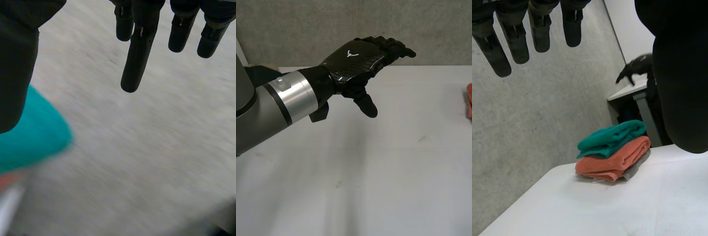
I want to know how far the spot at pixel x=657, y=173 is from the spot at pixel x=651, y=120. (in cm) 121.0 cm
Distance from the spot at pixel x=571, y=174 to the spot at pixel x=506, y=227 (cm)? 29.2 cm
How far is the grey concrete wall seen at x=485, y=137 from where the picture was taken (cm)? 68.9 cm
From this vantage point, how far off is the spot at pixel x=523, y=113 (cm)? 88.2 cm
How much deeper does the spot at pixel x=651, y=120 sit in the image than the spot at pixel x=571, y=174 (cm)? 93.0 cm
Determine whether the spot at pixel x=657, y=173 is positioned at a distance of less than 100 cm from the camera. Answer yes or no. yes
If you measured straight from the grey concrete wall seen at x=485, y=137 to the spot at pixel x=558, y=103 with a ruler, what would you get (cm)? 51.8 cm
